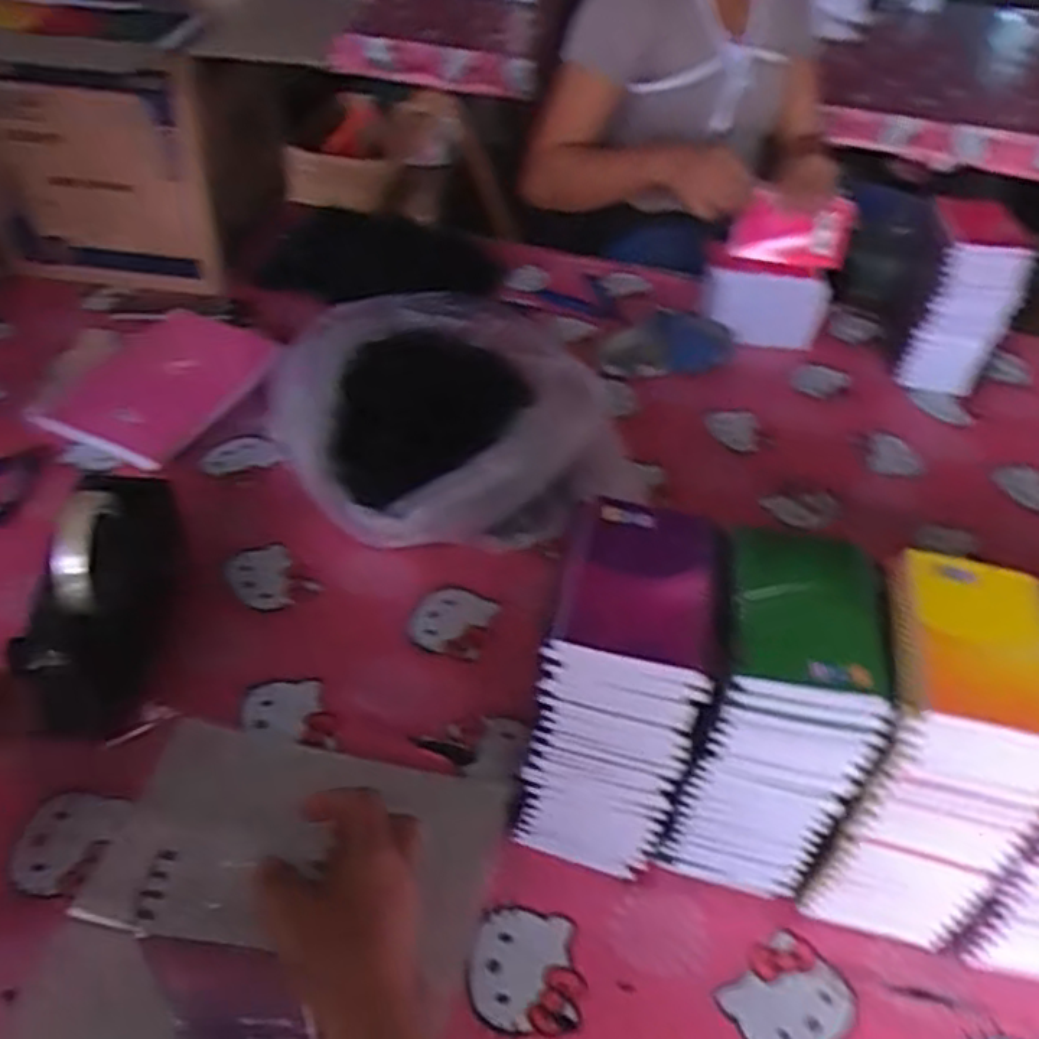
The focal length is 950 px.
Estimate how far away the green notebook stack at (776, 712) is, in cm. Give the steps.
Edge pixels: (832, 538), (756, 895)
Actual size ≈ 24.0 cm
Size in pixels = √((832 − 756)² + (895 − 538)²) = 365 px
Distance from the camera = focal length × actual size ÷ size in pixels = 950 × 24.0 ÷ 365 = 62.5 cm
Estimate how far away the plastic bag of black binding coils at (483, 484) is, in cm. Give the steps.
Edge pixels: (268, 419), (609, 419)
Actual size ≈ 34.4 cm
Size in pixels = 609 − 268 = 341 px
Distance from the camera = focal length × actual size ÷ size in pixels = 950 × 34.4 ÷ 341 = 95.8 cm
